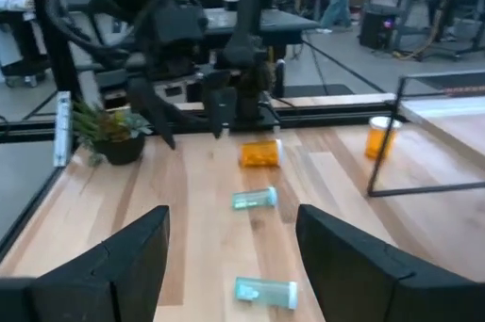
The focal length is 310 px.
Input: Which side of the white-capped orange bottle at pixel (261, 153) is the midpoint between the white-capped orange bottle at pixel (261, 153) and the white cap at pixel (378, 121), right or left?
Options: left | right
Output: right
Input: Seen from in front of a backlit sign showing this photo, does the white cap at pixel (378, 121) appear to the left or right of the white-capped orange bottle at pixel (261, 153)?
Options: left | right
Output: right
